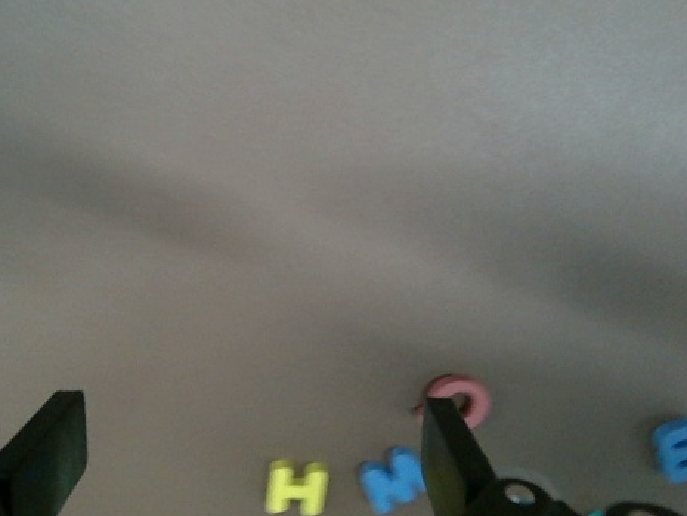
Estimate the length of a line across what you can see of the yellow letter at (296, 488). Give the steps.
True size: about 3.5 cm
Edge pixels: (267, 486), (326, 491)
Size in the image = sqrt((326 - 267)^2 + (491 - 486)^2) = 59 px
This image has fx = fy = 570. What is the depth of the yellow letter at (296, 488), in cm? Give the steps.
Distance = focal length * true size / size in the image = 570 * 3.5 / 59 = 33.8 cm
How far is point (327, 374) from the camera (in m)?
0.320
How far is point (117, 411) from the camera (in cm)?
32.3
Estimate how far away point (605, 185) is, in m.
0.293
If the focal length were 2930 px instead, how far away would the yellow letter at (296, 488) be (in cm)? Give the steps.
Distance = focal length * true size / size in the image = 2930 * 3.5 / 59 = 173.8 cm
